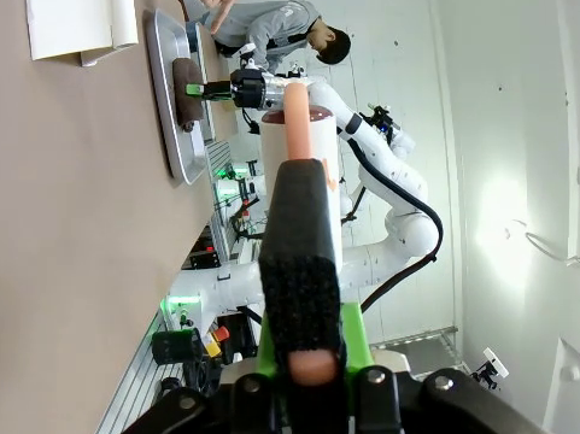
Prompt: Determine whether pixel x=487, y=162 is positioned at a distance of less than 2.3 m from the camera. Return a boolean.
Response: False

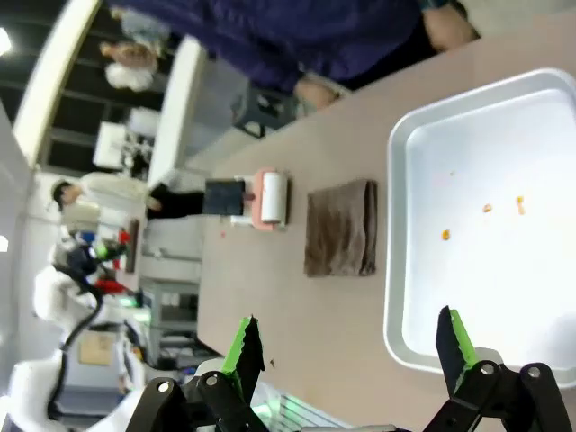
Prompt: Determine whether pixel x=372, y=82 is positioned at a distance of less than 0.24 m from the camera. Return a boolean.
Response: False

